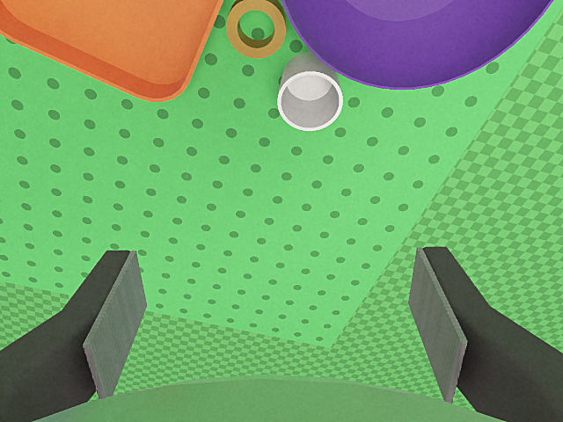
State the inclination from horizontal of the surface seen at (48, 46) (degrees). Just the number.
90
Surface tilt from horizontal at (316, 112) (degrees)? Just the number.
86
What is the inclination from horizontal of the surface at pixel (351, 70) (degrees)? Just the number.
81
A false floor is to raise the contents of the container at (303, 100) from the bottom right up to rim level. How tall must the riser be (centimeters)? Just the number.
5
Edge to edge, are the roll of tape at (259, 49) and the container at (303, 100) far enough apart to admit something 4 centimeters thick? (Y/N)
N.
